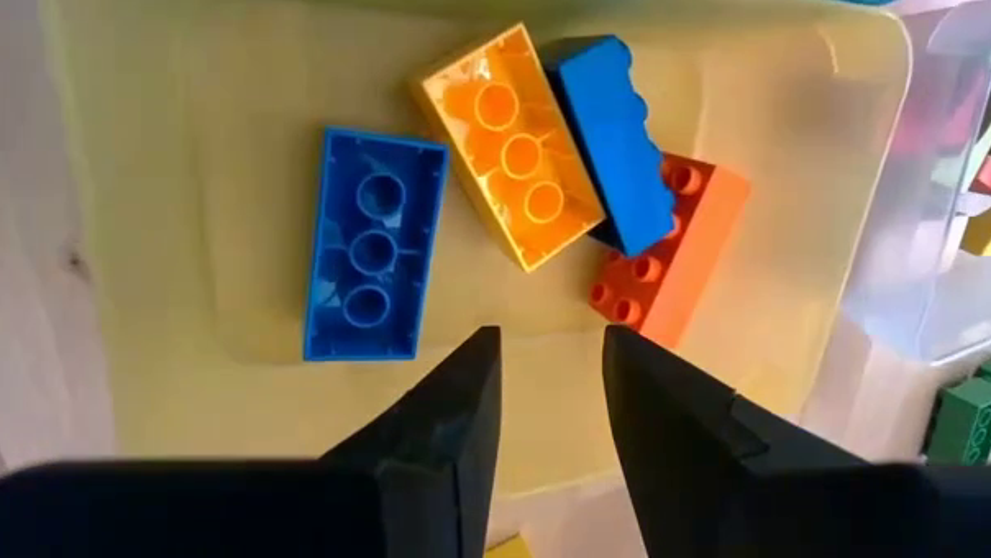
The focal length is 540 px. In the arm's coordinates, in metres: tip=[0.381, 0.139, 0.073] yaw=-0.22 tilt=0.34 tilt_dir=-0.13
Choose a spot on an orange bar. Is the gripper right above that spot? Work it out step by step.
Orange bar: at (648, 288)
Where the gripper would land: (466, 247)
Offset right in the picture ≈ 0.056 m
Offset up in the picture ≈ -0.012 m
Picture right, in the arm's axes = (cos(yaw), sin(yaw)) = (cos(-0.22), sin(-0.22)) = (0.976, -0.218)
Picture up, in the arm's axes = (-sin(yaw), cos(yaw)) = (0.218, 0.976)
Move = offset right × picture right + offset up × picture up = 0.056 × (0.976, -0.218) + (-0.012) × (0.218, 0.976) = (0.052, -0.024) m
New position = tip + move = (0.381, 0.139) + (0.052, -0.024) = (0.433, 0.115) m
Length of the move = √(0.052² + (-0.024)²) = 0.057 m
Lined up (within 0.02 m)? 0.057 ≥ 0.02, so no
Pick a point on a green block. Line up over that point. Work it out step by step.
Green block: at (973, 402)
Where the gripper would land: (466, 247)
Offset right in the picture ≈ 0.325 m
Offset up in the picture ≈ -0.135 m
Picture right, in the arm's axes = (cos(yaw), sin(yaw)) = (cos(-0.22), sin(-0.22)) = (0.976, -0.218)
Picture up, in the arm's axes = (-sin(yaw), cos(yaw)) = (0.218, 0.976)
Move = offset right × picture right + offset up × picture up = 0.325 × (0.976, -0.218) + (-0.135) × (0.218, 0.976) = (0.288, -0.203) m
New position = tip + move = (0.381, 0.139) + (0.288, -0.203) = (0.669, -0.064) m
Length of the move = √(0.288² + (-0.203)²) = 0.352 m
Already lined up (within 0.02 m)? 0.352 ≥ 0.02, so no
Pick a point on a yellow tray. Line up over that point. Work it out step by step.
Yellow tray: at (219, 58)
Where the gripper would land: (466, 247)
Offset right in the picture ≈ -0.065 m
Offset up in the picture ≈ 0.058 m
Picture right, in the arm's axes = (cos(yaw), sin(yaw)) = (cos(-0.22), sin(-0.22)) = (0.976, -0.218)
Picture up, in the arm's axes = (-sin(yaw), cos(yaw)) = (0.218, 0.976)
Move = offset right × picture right + offset up × picture up = -0.065 × (0.976, -0.218) + 0.058 × (0.218, 0.976) = (-0.051, 0.071) m
New position = tip + move = (0.381, 0.139) + (-0.051, 0.071) = (0.330, 0.210) m
Length of the move = √((-0.051)² + 0.071²) = 0.087 m
Already lined up (within 0.02 m)? 0.087 ≥ 0.02, so no
